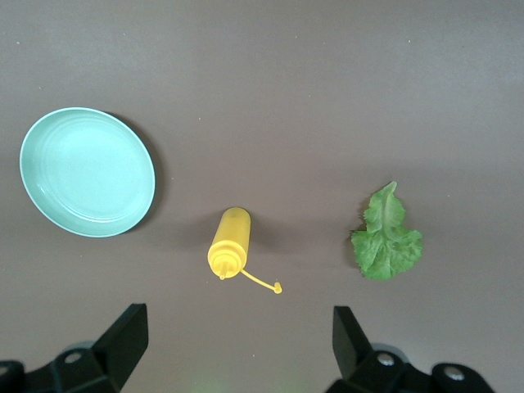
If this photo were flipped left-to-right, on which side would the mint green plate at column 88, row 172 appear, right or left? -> Right
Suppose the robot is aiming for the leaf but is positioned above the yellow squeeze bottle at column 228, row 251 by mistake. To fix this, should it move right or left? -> Right
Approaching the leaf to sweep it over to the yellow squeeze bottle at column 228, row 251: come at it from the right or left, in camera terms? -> Right
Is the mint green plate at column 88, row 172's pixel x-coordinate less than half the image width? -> Yes
